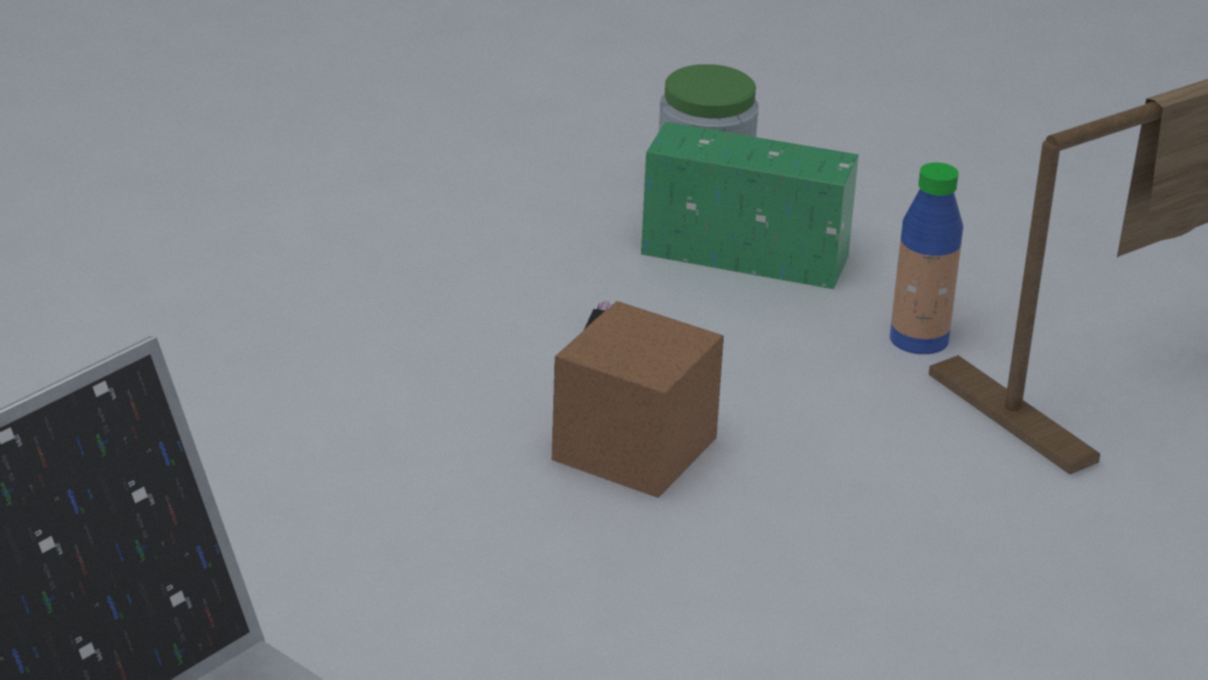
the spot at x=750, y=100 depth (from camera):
215 centimeters
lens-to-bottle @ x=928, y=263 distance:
197 centimeters
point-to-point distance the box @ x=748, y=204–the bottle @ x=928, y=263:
18 centimeters
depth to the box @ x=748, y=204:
207 centimeters
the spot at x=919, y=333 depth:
200 centimeters
